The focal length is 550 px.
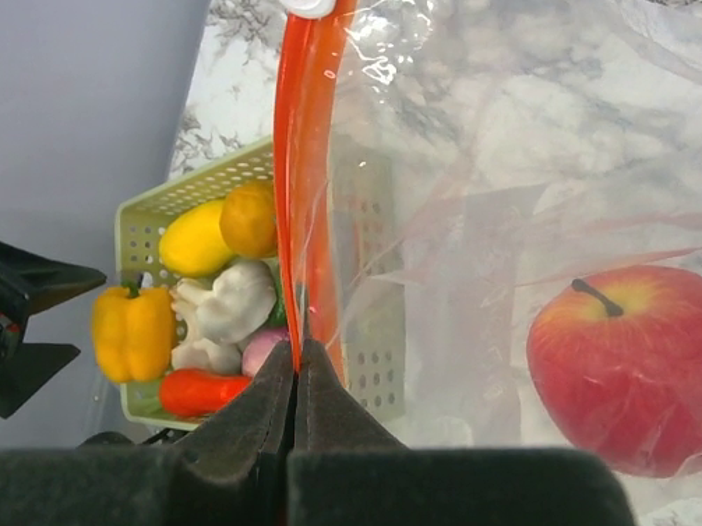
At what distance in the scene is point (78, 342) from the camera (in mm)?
695

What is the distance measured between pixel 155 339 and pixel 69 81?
30.3cm

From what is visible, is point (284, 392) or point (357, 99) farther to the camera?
point (357, 99)

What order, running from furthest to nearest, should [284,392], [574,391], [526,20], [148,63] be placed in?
[148,63], [526,20], [574,391], [284,392]

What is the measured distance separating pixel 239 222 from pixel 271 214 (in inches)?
1.00

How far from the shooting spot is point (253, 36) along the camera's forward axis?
53.1cm

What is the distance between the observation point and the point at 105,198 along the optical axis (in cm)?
63.9

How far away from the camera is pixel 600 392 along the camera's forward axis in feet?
0.707

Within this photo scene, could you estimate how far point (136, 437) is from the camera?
2.149 ft

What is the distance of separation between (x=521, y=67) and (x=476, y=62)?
33 millimetres

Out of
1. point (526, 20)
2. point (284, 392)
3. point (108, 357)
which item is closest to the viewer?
point (284, 392)

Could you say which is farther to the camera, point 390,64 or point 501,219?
point 390,64

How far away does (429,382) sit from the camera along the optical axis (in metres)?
0.380

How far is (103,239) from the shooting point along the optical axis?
0.658 metres

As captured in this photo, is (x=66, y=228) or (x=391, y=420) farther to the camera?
(x=66, y=228)

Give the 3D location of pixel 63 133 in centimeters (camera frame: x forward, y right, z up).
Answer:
(58.0, -31.2, 14.1)

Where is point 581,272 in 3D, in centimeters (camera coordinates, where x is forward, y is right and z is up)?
(32.6, 13.4, -0.6)

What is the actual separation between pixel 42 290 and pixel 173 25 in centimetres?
38.3

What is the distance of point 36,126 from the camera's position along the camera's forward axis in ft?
1.837

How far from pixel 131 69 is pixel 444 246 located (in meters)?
0.432

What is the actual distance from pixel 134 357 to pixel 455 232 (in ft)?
0.959

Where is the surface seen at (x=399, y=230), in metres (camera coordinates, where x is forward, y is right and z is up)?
(0.389, 0.034, 0.022)

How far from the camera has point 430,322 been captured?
37.9cm
